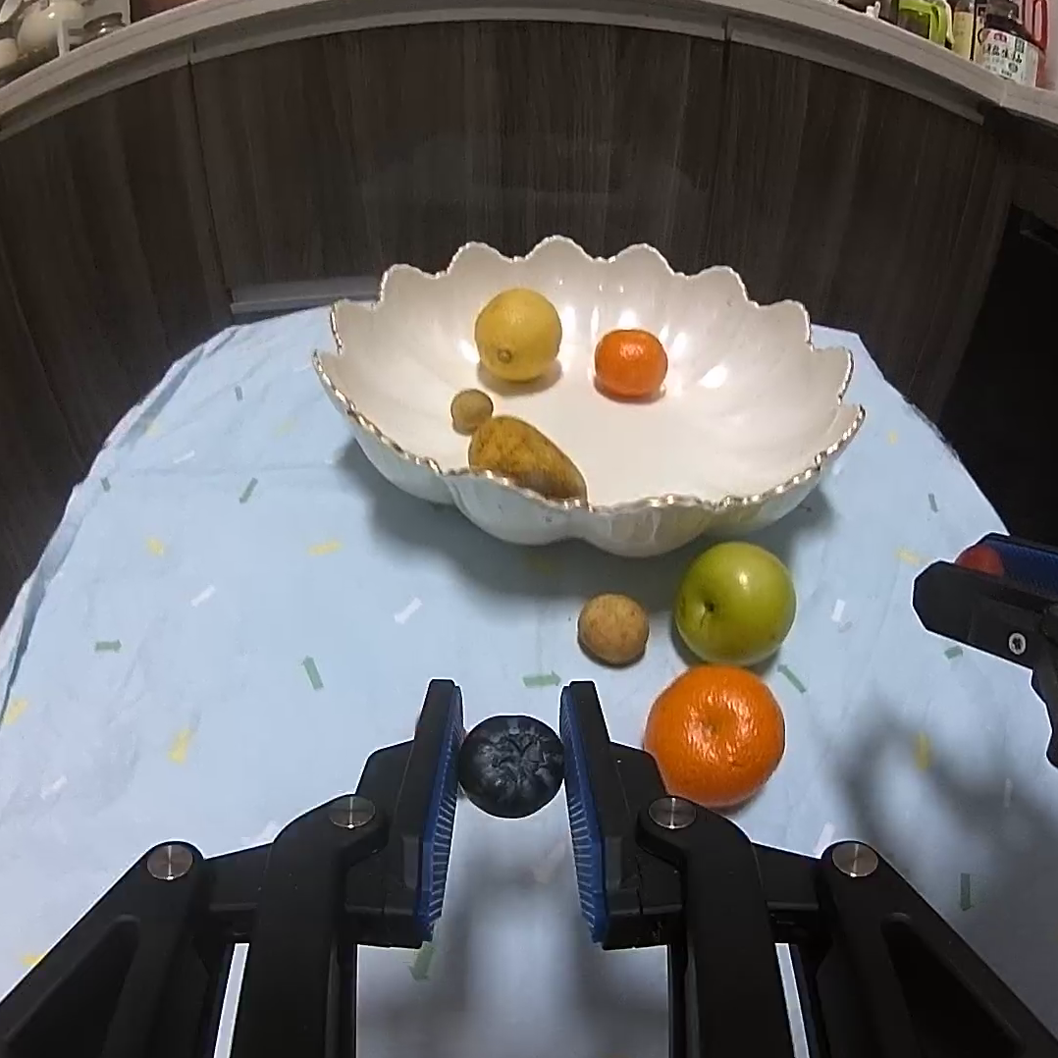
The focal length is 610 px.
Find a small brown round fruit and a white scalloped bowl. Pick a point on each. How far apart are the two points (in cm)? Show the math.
Small brown round fruit: pixel (612, 625), depth ≈ 22.0 cm
White scalloped bowl: pixel (749, 421), depth ≈ 33.2 cm
Offset across the image ≈ 14.6 cm
Depth offset = 33.2 - 22.0 = 11.2 cm
Straight-line distance = √(offset across the image² + depth offset²) = √(14.6² + 11.2²) = 18.4 cm
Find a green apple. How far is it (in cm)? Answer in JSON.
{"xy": [738, 594], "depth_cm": 20.5}
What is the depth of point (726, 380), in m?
0.36
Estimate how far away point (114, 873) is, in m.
0.15
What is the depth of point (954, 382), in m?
0.65
